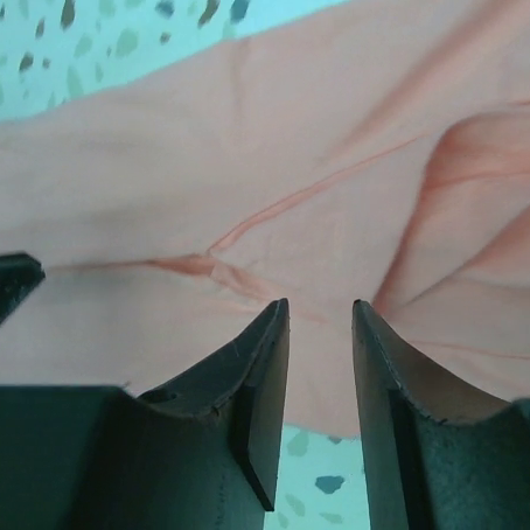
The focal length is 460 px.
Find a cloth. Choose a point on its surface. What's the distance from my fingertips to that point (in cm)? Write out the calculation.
Where the fingertips would meet: at (319, 312), depth: about 14.9 cm
Cloth: at (439, 150), depth: about 19.4 cm
Forward = object depth - fingertip depth = 19.4 - 14.9 = 4.5 cm
Right of the fingertips: about 5.0 cm
Down from the fingertips: about -6.3 cm
Straight-line distance = sqrt(forward^2 + right^2 + down^2) = sqrt(4.5^2 + 5.0^2 + (-6.3)^2) = 9.2 cm
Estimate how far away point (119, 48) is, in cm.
30.4
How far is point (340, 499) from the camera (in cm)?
26.5
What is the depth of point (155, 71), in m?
0.279
